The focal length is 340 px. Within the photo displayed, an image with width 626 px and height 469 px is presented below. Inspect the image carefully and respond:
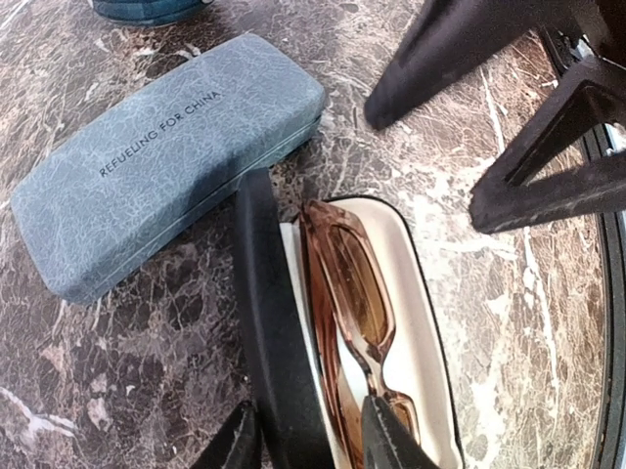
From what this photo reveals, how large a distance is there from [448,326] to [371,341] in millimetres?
70

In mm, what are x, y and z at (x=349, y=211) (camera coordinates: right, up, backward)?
(21, 11, -153)

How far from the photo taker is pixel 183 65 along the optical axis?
5.91 inches

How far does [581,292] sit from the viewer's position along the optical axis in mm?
189

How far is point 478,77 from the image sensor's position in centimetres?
23.6

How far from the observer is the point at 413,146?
198 mm

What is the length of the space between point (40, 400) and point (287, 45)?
0.265 m

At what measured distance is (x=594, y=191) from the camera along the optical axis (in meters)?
0.061

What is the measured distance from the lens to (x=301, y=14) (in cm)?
22.5

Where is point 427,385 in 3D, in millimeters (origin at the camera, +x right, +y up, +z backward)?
(54, -66, -132)

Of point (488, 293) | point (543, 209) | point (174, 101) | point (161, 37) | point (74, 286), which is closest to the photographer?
point (543, 209)

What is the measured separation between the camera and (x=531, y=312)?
0.579 ft

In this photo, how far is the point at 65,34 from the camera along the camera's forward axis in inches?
7.46

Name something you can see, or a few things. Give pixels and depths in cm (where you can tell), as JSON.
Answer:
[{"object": "open black case", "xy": [430, 322], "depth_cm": 14.0}, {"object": "shut blue-grey case", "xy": [166, 156], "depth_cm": 13.2}, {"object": "glasses", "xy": [352, 283]}]

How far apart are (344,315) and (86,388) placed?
128 millimetres

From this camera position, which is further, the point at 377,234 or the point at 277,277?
the point at 377,234

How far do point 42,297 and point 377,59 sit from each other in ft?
0.861
